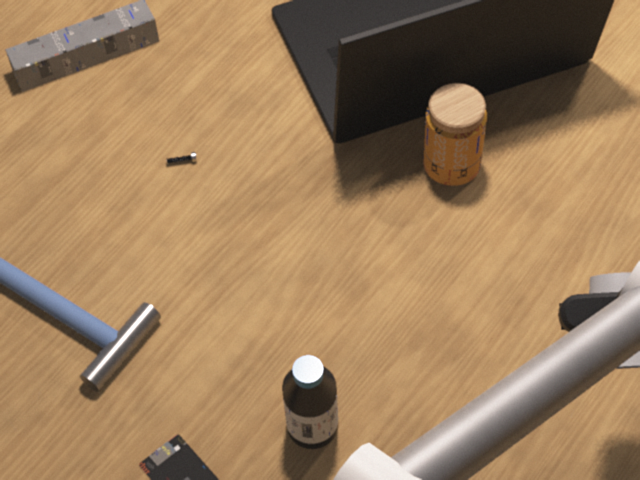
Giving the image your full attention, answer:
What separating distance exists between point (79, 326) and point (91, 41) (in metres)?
0.40

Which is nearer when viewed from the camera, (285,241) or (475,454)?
(475,454)

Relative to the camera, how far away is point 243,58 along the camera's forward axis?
5.617 feet

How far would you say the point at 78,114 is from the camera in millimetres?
1671

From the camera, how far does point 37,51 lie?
5.486 feet

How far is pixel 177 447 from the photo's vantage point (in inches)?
55.92

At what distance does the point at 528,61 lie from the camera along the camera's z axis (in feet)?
5.33

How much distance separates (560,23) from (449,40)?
0.503ft

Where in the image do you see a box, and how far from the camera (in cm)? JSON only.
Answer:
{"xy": [82, 45], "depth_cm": 167.6}

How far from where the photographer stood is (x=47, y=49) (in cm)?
167.3

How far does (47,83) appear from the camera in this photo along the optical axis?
170.0 centimetres

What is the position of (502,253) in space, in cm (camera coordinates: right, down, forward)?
(21.1, 1.6, 154.0)

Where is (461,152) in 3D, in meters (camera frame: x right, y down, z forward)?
(0.163, -0.101, 1.531)

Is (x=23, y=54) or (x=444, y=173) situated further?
(x=23, y=54)

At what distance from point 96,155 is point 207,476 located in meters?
0.45

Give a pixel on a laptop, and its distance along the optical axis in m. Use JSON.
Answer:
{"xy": [427, 51], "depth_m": 1.510}

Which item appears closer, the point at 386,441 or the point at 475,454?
the point at 475,454

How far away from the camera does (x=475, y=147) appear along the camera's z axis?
5.039 feet

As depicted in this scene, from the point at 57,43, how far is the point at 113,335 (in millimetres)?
424
